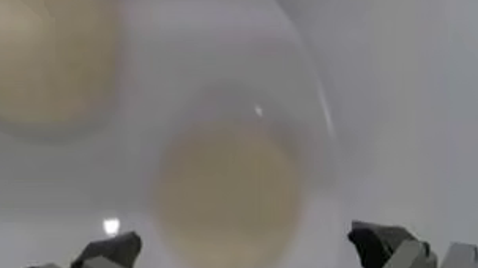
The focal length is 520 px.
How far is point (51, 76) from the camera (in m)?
0.258
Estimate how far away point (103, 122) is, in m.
0.269
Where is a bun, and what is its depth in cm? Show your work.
Position in the image: (224, 196)
Opposite edges: (156, 199), (302, 199)
Span in pixels = 302 - 156 = 146 px
Physical span ~ 8.7 cm
Distance from the camera = focal length * physical span / span in pixels = 520 * 8.7 / 146 = 31.0 cm
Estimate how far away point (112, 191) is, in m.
0.271
